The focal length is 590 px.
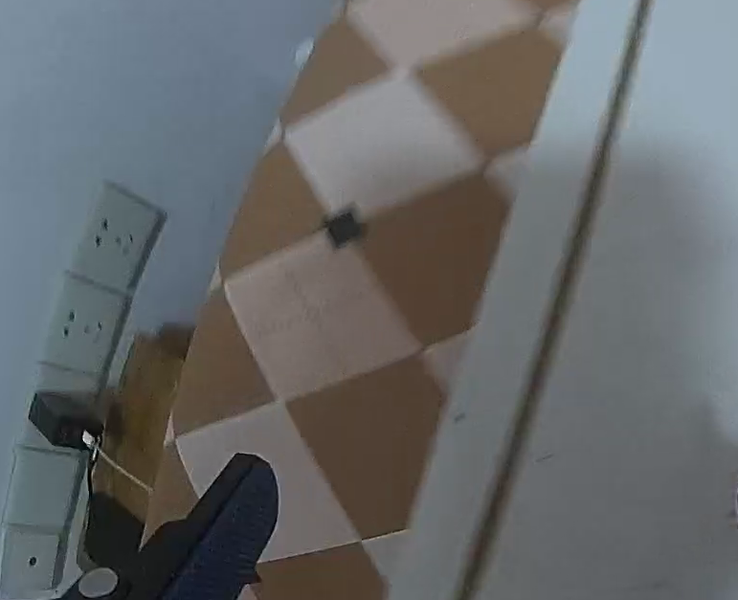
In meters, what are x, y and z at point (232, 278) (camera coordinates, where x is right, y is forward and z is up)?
(-0.041, 0.171, 0.006)

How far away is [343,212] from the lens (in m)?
0.16

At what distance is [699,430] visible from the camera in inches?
4.13

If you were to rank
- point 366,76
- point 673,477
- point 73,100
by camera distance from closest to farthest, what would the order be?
1. point 673,477
2. point 366,76
3. point 73,100

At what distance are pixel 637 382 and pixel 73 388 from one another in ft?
1.91

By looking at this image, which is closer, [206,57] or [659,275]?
[659,275]

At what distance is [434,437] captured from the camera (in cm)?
13.2

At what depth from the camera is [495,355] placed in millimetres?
129

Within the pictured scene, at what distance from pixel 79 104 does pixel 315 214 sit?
0.43 m

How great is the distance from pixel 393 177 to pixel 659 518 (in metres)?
0.11

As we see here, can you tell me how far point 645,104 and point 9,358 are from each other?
0.56 m

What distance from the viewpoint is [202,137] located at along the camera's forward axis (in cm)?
59.8

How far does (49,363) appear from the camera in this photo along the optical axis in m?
0.52

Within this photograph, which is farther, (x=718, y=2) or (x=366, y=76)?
(x=366, y=76)

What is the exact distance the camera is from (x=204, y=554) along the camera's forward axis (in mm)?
85

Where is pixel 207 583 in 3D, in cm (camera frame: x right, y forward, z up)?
(-2.8, 8.4, -4.5)

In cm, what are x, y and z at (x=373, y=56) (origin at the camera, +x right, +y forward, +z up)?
(-0.1, 16.9, 7.4)

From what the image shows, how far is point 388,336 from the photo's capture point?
0.470 feet

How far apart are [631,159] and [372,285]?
71mm

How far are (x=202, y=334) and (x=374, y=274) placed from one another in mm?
59

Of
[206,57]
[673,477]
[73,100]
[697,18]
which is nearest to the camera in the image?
[673,477]

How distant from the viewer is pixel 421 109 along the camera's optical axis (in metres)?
0.16

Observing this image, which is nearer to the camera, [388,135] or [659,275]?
[659,275]
